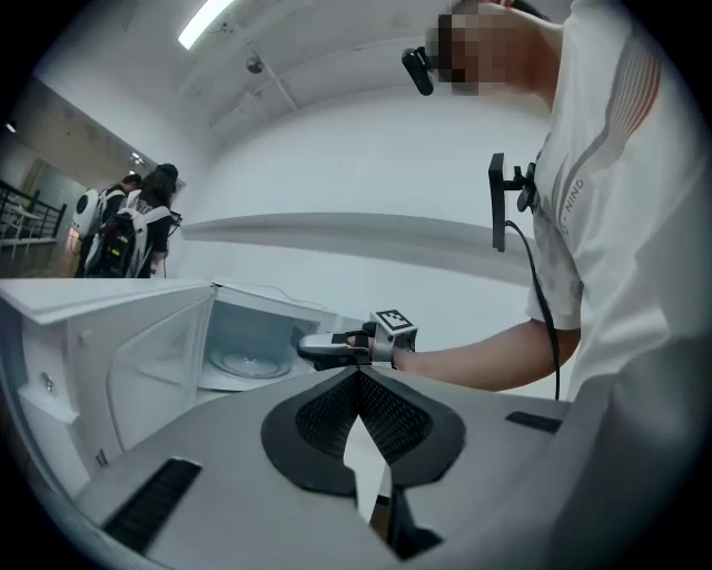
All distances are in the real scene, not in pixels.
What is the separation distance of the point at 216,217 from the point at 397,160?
64.56 inches

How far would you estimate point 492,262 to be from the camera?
68.6cm

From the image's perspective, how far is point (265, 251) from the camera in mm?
1141

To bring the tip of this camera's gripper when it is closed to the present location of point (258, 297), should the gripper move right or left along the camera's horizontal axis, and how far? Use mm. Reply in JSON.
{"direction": "left", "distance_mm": 239}

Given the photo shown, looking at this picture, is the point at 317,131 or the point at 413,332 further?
the point at 317,131

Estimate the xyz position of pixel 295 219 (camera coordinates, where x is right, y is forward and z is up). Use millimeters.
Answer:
(-392, 984, 410)

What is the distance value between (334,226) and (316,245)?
16.1cm

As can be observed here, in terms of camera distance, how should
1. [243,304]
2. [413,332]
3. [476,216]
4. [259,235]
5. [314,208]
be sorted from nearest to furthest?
[413,332], [243,304], [476,216], [314,208], [259,235]

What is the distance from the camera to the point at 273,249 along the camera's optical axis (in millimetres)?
1117

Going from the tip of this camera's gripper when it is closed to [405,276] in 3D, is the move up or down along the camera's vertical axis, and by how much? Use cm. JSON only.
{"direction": "up", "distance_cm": 9.3}

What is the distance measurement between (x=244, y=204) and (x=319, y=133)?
86.3 centimetres

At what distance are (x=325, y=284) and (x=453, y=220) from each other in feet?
2.319

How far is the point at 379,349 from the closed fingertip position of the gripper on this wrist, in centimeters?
12.2

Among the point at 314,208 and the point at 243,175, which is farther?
the point at 243,175

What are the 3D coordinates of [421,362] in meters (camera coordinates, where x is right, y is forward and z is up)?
(0.095, 0.229, -0.116)

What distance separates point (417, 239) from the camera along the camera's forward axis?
82.0cm

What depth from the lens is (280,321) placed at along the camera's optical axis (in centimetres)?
58.7

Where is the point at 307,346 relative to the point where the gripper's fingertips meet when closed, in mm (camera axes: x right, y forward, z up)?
(-81, 122, -37)

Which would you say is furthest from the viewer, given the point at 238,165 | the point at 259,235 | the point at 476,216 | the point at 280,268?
the point at 238,165

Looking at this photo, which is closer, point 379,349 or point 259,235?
point 379,349

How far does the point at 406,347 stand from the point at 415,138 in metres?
1.180

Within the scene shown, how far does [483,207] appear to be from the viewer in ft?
1.992

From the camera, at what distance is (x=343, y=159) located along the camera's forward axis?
2.996 ft

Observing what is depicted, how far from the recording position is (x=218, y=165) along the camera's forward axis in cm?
176.5

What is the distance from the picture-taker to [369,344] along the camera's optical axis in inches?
9.18

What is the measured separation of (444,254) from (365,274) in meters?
0.410

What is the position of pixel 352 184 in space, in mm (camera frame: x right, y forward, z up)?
(-30, 831, 546)
